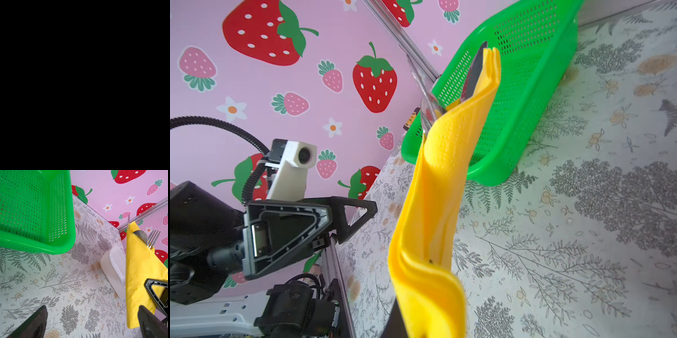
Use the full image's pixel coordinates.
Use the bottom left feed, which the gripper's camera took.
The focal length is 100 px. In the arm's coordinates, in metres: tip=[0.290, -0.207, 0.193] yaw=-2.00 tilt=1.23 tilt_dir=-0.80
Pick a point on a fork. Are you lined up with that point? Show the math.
Fork: at (153, 236)
Where the gripper would land if lowered vertically: (25, 321)
Error right in the picture ≈ 0.108 m
Error up in the picture ≈ 0.125 m
Picture right, in the arm's axes = (cos(yaw), sin(yaw)) = (cos(-2.00), sin(-2.00)) = (-0.416, -0.909)
Picture up, in the arm's axes = (-sin(yaw), cos(yaw)) = (0.909, -0.416)
Move = error right × picture right + error up × picture up = 0.108 × (-0.416, -0.909) + 0.125 × (0.909, -0.416) = (0.069, -0.150) m
New position = tip + move = (0.290, -0.207) + (0.069, -0.150) = (0.359, -0.357) m
Length of the move = √(0.069² + (-0.150)²) = 0.165 m
Lined up (within 0.02 m)? 0.165 ≥ 0.02, so no
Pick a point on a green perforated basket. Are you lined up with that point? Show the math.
Green perforated basket: at (17, 207)
Where the gripper would land if lowered vertically: (25, 321)
Error right in the picture ≈ -0.108 m
Error up in the picture ≈ 0.233 m
Picture right, in the arm's axes = (cos(yaw), sin(yaw)) = (cos(-2.00), sin(-2.00)) = (-0.416, -0.909)
Picture up, in the arm's axes = (-sin(yaw), cos(yaw)) = (0.909, -0.416)
Move = error right × picture right + error up × picture up = -0.108 × (-0.416, -0.909) + 0.233 × (0.909, -0.416) = (0.257, 0.001) m
New position = tip + move = (0.290, -0.207) + (0.257, 0.001) = (0.547, -0.206) m
Length of the move = √(0.257² + 0.001²) = 0.257 m
Lined up (within 0.02 m)? 0.257 ≥ 0.02, so no
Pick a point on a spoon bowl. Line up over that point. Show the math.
Spoon bowl: at (141, 236)
Where the gripper would land if lowered vertically: (25, 321)
Error right in the picture ≈ 0.090 m
Error up in the picture ≈ 0.125 m
Picture right, in the arm's axes = (cos(yaw), sin(yaw)) = (cos(-2.00), sin(-2.00)) = (-0.416, -0.909)
Picture up, in the arm's axes = (-sin(yaw), cos(yaw)) = (0.909, -0.416)
Move = error right × picture right + error up × picture up = 0.090 × (-0.416, -0.909) + 0.125 × (0.909, -0.416) = (0.076, -0.134) m
New position = tip + move = (0.290, -0.207) + (0.076, -0.134) = (0.366, -0.341) m
Length of the move = √(0.076² + (-0.134)²) = 0.154 m
Lined up to begin with (within 0.02 m)? 0.154 ≥ 0.02, so no
